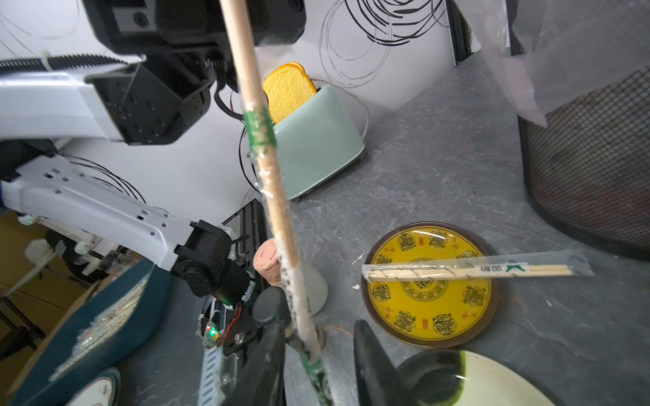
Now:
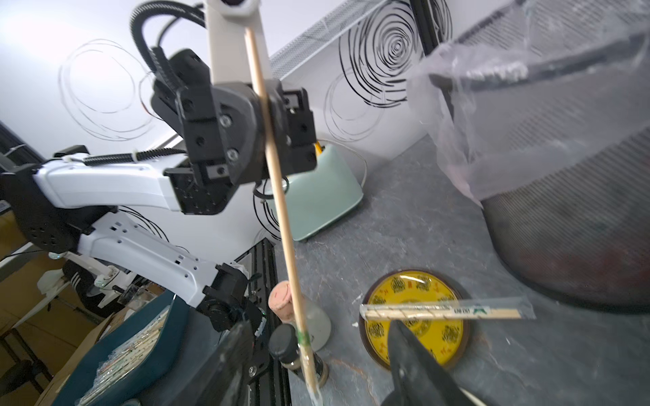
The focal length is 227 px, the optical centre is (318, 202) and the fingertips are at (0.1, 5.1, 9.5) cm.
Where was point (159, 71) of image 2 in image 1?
out of view
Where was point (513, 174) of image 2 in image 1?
[621, 51]
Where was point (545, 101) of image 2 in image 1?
out of view
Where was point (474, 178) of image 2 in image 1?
[547, 73]
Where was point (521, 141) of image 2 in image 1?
out of view
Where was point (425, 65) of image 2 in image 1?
out of view
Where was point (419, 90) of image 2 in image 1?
out of view
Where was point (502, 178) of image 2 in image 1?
[598, 63]
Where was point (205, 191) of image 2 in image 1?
[147, 104]
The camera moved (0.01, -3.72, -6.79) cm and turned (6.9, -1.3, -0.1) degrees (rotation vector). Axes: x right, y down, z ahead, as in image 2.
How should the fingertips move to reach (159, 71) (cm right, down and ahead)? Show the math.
Same point in image 1: out of view, so can't triangulate
Depth: about 20.4 cm
Right of the camera: about -14.3 cm
Down from the camera: about -10.9 cm
Offset = (right, down, depth) - fingertips = (-14.3, -10.9, 20.4) - (0.1, 5.1, 9.5) = (-14.4, -16.0, 10.9) cm
Between the fingers? no
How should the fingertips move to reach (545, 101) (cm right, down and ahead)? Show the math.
Same point in image 1: out of view, so can't triangulate
Depth: about 14.1 cm
Right of the camera: about 14.1 cm
Down from the camera: about -5.9 cm
Offset = (right, down, depth) - fingertips = (14.1, -5.9, 14.1) - (0.1, 5.1, 9.5) = (14.0, -11.0, 4.6) cm
Between the fingers? no
